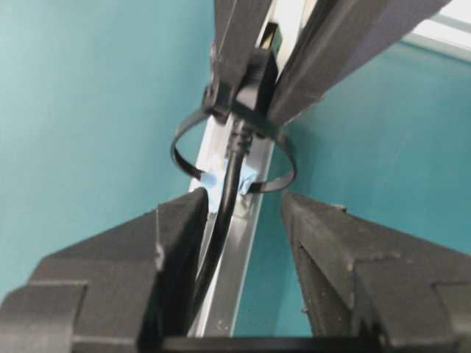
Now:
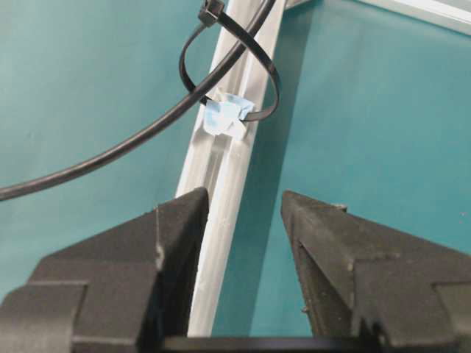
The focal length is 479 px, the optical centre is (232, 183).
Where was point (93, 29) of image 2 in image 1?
[70, 72]
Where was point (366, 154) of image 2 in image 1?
[390, 222]
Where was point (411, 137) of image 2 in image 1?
[442, 199]
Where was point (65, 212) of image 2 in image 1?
hidden
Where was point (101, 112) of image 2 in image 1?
[76, 175]
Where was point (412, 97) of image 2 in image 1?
[443, 150]
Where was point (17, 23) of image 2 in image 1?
out of view
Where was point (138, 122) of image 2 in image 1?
[121, 186]
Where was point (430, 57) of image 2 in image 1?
[463, 101]
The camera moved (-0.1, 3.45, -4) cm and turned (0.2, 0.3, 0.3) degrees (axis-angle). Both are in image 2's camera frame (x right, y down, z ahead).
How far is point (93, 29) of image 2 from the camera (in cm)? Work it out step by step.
Same point in image 1: (70, 72)
Lens distortion: small
Corrected for the turn = (70, 72) rotated by (-0.2, -0.3, -0.3) degrees = (67, 74)
Shift in y = 74 - 29 = 45 px
Pixels from centre = 74 - 183 = -109 px
Depth = (focal length * move down - pixels from centre * move ahead) / shift = (479 * 3.45 - (-109) * (-4)) / 45 = (1652.55 - 436) / 45 = 1216.55 / 45 = 27.0 cm
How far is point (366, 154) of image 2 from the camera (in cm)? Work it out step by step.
Same point in image 1: (390, 222)
Lens distortion: small
Corrected for the turn = (390, 222) rotated by (-0.2, -0.3, -0.3) degrees = (387, 223)
Shift in y = 223 - 154 = 69 px
Pixels from centre = 223 - 183 = 40 px
Depth = (focal length * move down - pixels from centre * move ahead) / shift = (479 * 3.45 - 40 * (-4)) / 69 = (1652.55 - (-160)) / 69 = 1812.55 / 69 = 26.3 cm
